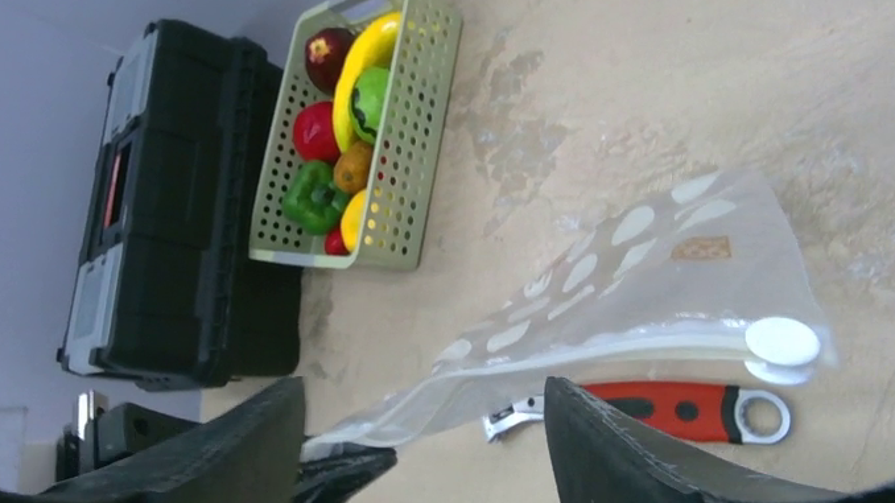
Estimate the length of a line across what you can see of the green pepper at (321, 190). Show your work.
Actual size ≈ 6.8 cm
Edges: (302, 226), (332, 170)
Size in the image = √((332 - 302)² + (226 - 170)²) = 64 px
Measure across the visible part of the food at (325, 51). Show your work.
Actual size ≈ 6.5 cm
Edges: (313, 83), (335, 28)
Size in the image = √((335 - 313)² + (83 - 28)²) = 59 px
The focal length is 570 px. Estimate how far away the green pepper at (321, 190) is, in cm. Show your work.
Distance = focal length × actual size / size in the image = 570 × 6.8 / 64 = 60.6 cm
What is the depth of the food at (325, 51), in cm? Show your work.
Distance = focal length × actual size / size in the image = 570 × 6.5 / 59 = 62.8 cm
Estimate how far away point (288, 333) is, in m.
0.669
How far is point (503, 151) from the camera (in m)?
0.517
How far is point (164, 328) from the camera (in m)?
0.565
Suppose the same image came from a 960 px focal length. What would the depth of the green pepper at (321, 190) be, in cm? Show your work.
Distance = focal length × actual size / size in the image = 960 × 6.8 / 64 = 102.0 cm
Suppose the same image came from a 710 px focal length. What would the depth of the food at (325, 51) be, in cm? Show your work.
Distance = focal length × actual size / size in the image = 710 × 6.5 / 59 = 78.2 cm
